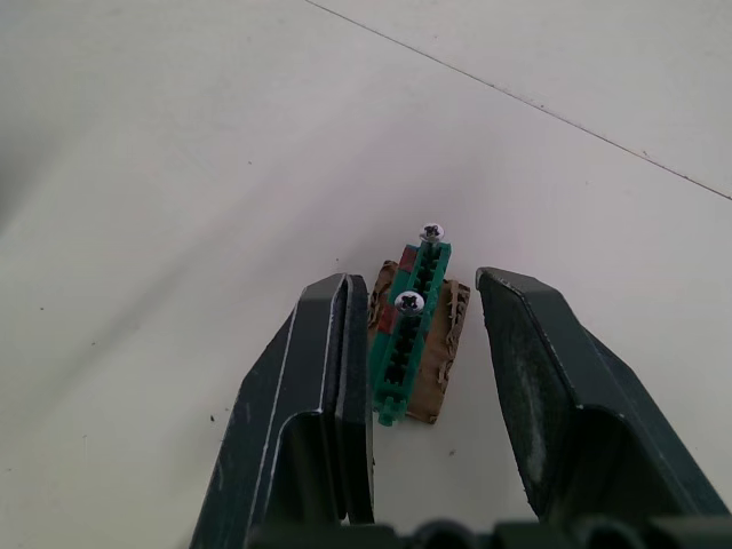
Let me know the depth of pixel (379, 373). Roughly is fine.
Along the camera's viewing axis, pixel (379, 373) is 10 centimetres out.
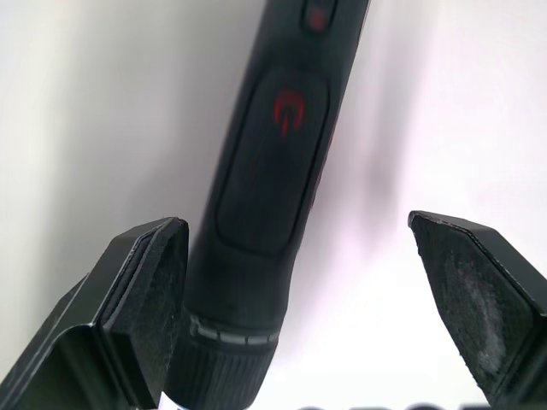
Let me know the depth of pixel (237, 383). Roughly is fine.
Along the camera's viewing axis, pixel (237, 383) is 10 centimetres out.
